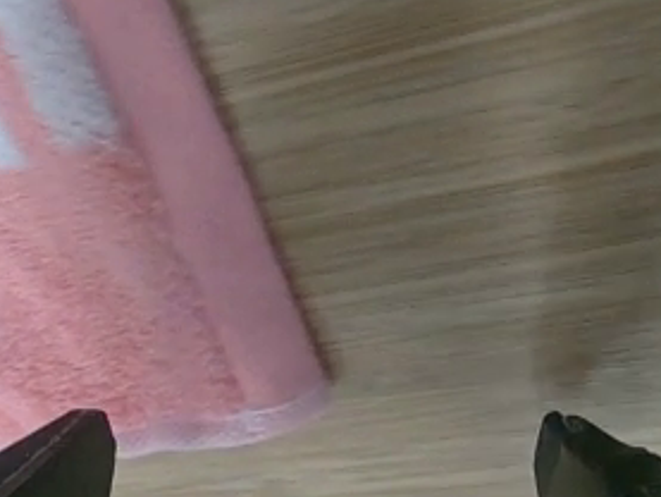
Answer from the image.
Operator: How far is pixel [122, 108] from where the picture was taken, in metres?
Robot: 0.145 m
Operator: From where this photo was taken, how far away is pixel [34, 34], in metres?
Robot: 0.142 m
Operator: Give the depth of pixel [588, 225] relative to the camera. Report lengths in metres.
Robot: 0.137 m
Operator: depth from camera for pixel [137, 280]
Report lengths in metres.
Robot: 0.158 m
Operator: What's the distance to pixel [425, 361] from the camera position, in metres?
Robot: 0.155 m
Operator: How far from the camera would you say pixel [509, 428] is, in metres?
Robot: 0.158 m
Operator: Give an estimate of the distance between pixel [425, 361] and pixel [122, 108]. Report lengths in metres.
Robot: 0.063 m
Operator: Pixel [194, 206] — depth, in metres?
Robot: 0.150 m
